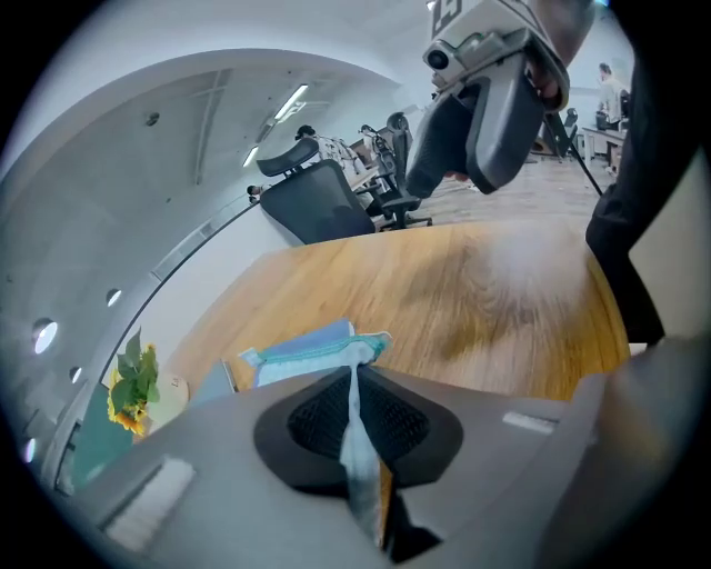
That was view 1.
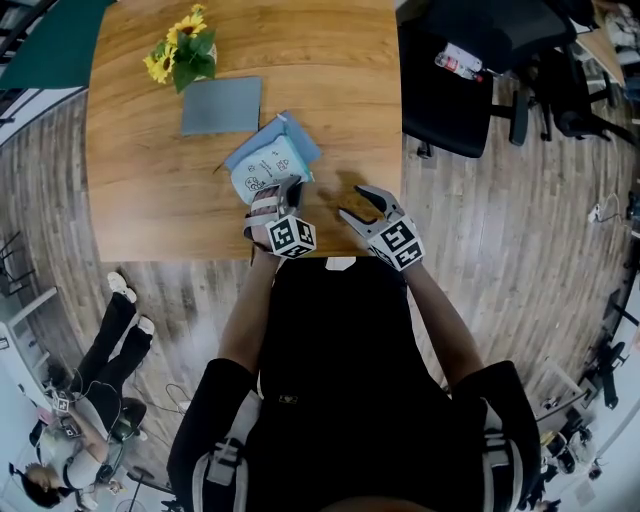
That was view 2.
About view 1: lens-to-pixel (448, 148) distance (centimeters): 11
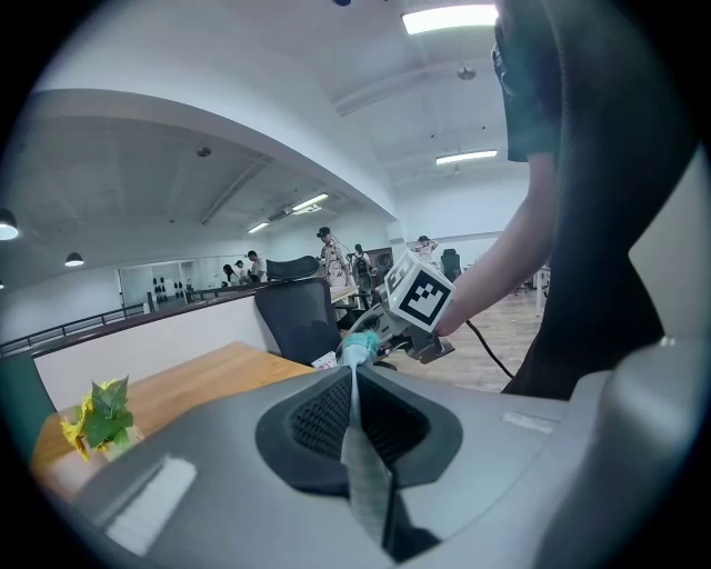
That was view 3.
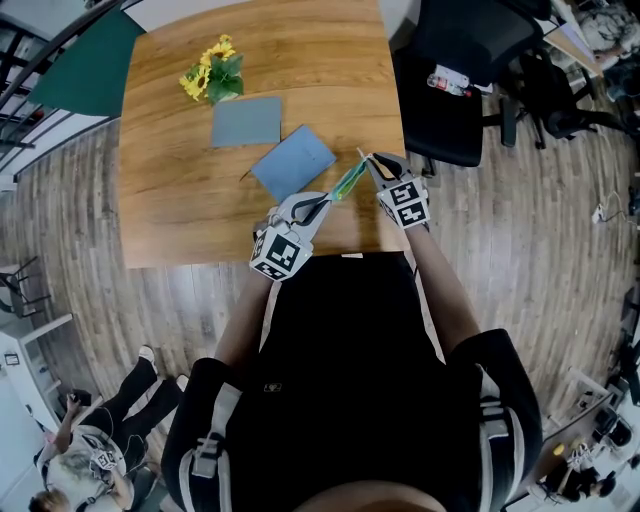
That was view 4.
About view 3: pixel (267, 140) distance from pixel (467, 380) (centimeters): 259
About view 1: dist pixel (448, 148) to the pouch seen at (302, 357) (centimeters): 25
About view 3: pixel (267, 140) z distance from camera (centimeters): 99
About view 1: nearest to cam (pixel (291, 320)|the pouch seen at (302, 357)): pouch seen at (302, 357)
